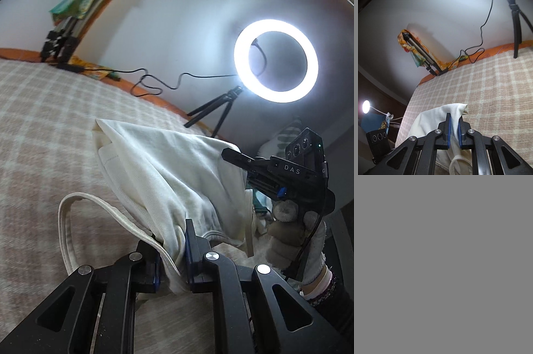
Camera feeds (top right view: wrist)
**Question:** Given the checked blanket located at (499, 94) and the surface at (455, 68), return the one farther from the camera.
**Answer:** The surface at (455, 68)

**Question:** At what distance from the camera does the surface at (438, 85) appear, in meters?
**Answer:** 0.392m

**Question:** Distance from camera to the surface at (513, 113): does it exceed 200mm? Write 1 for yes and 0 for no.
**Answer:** 0

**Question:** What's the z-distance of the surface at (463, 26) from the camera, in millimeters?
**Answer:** 263mm

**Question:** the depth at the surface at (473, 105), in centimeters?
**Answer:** 20.4cm

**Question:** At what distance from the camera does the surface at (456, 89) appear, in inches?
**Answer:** 11.3in

